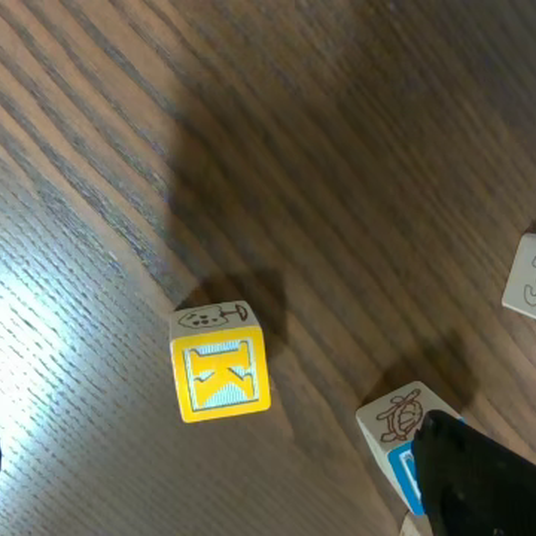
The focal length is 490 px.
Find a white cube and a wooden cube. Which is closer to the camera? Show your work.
White cube: at (389, 417), depth ≈ 18.3 cm
Wooden cube: at (218, 347), depth ≈ 15.4 cm
Depths: 15.4 < 18.3
Closer: wooden cube
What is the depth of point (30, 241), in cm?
17.2
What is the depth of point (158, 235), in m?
0.175
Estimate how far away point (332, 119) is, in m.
0.171
